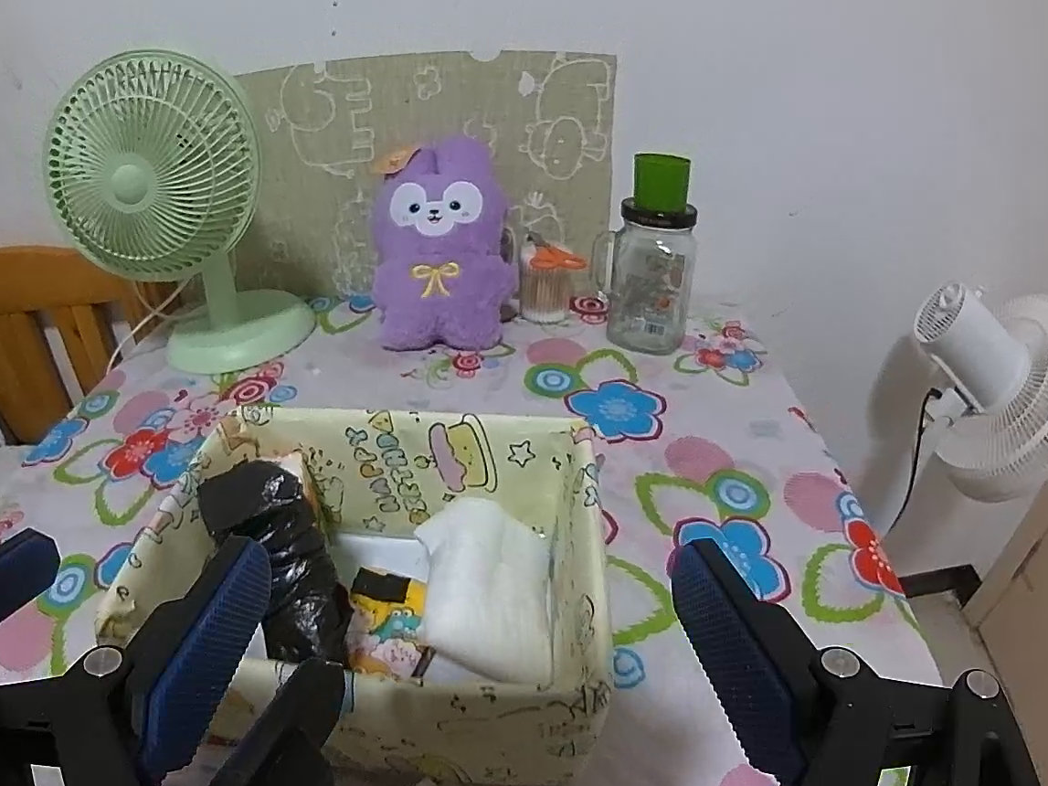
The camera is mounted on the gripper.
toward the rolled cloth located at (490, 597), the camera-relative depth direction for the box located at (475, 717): farther
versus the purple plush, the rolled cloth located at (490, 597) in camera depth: closer
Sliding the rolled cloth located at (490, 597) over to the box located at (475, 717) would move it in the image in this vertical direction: down.
